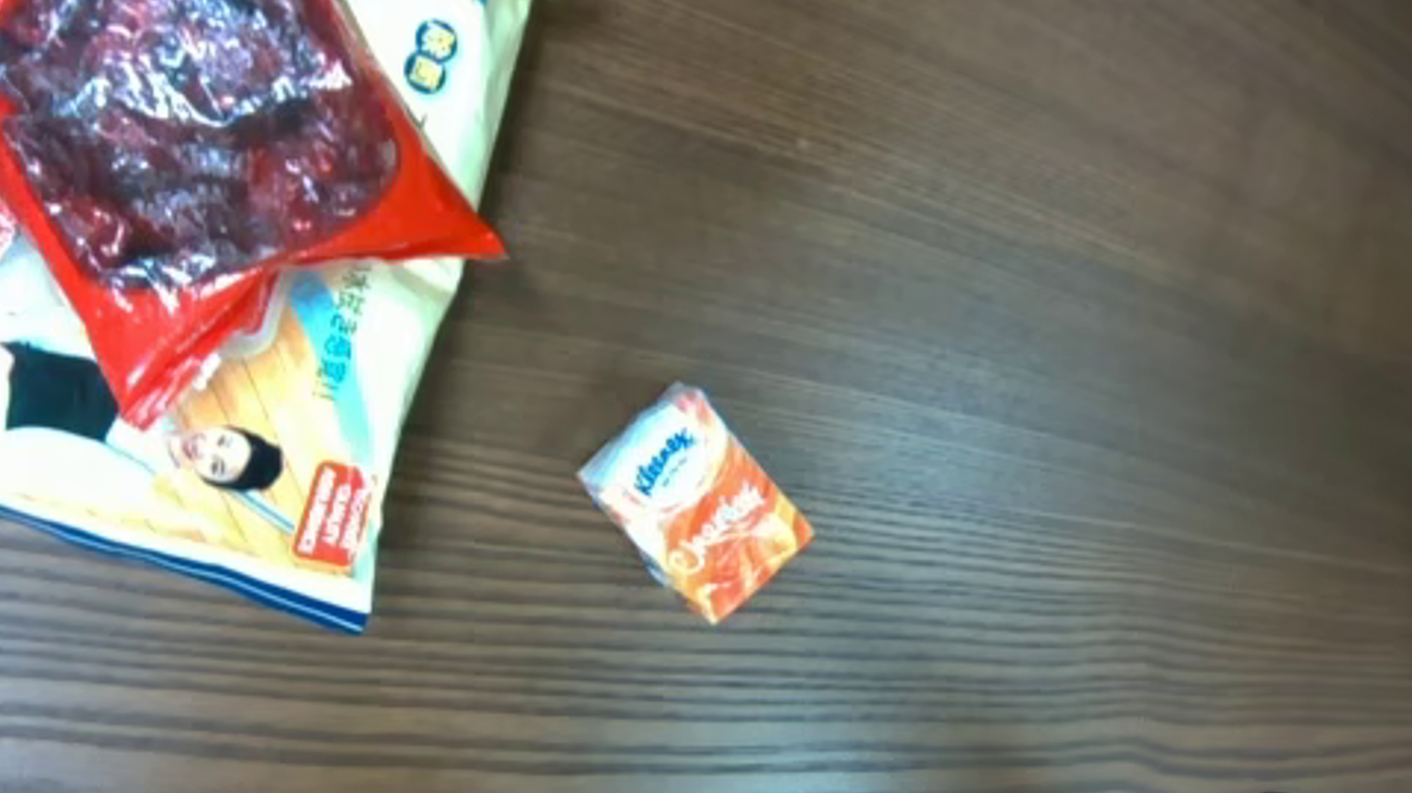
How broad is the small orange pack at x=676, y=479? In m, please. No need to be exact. 0.05 metres
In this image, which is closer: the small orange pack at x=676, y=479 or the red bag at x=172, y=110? the red bag
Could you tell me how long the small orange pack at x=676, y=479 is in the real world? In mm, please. 73 millimetres
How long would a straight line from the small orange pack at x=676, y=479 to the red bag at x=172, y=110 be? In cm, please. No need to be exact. 17 centimetres
